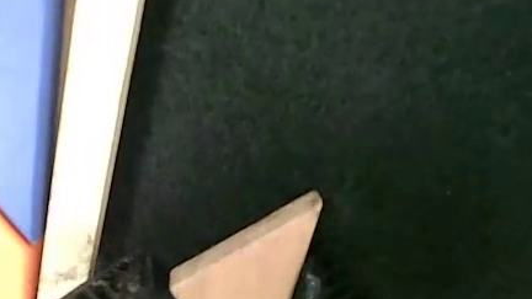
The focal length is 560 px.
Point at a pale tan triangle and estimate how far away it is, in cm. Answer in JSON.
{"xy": [253, 286], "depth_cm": 11.4}
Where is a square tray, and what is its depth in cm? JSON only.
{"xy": [96, 95], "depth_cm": 9.3}
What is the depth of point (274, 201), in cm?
10.8
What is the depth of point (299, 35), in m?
0.095
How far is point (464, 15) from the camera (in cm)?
9.3
